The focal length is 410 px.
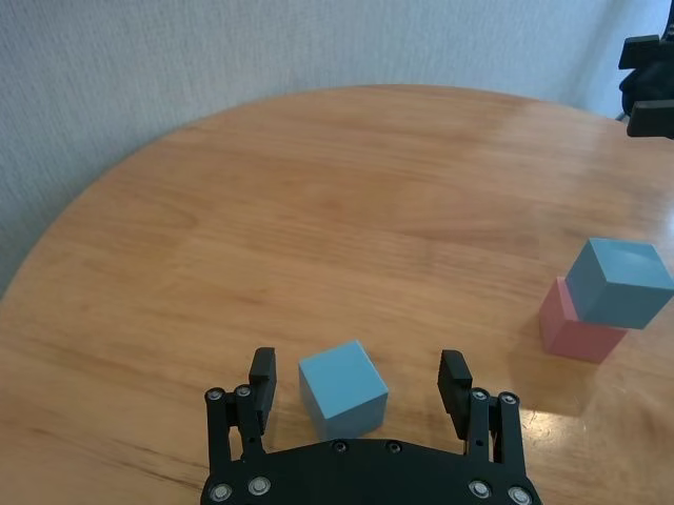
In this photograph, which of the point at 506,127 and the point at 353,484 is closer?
the point at 353,484

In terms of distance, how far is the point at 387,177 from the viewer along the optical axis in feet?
1.16

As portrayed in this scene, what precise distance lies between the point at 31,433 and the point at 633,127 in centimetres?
34.6

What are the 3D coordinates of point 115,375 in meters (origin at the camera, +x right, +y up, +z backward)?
(-0.111, -0.061, -0.210)

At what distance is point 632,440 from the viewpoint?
7.44 inches

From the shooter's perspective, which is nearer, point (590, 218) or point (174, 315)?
point (174, 315)

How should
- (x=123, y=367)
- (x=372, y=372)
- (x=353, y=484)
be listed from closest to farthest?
(x=353, y=484), (x=372, y=372), (x=123, y=367)

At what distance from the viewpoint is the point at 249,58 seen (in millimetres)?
445

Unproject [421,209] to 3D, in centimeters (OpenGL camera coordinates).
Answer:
(6.9, 3.6, -32.1)

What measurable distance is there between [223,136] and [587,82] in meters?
1.51

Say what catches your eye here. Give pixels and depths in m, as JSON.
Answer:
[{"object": "loose blue block", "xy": [342, 390], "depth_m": 0.172}]

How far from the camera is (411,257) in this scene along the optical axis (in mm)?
280

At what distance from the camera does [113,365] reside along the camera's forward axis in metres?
0.21

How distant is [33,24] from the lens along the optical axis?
303mm

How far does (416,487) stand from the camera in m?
0.10

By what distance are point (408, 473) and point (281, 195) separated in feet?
0.86

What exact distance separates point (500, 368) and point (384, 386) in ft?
0.26

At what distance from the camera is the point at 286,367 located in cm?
21.5
